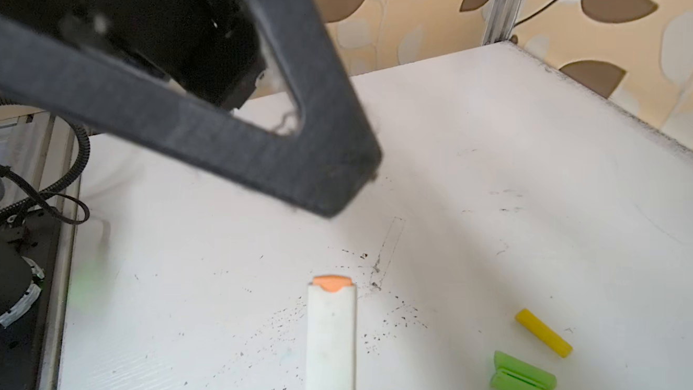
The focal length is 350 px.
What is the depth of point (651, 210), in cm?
37.3
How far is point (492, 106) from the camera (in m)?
0.504
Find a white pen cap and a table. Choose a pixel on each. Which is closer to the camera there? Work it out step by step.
White pen cap: at (332, 344), depth ≈ 9.1 cm
Table: at (193, 349), depth ≈ 28.5 cm
Compare the depths: 9.1 < 28.5
Closer: white pen cap
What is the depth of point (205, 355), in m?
0.282
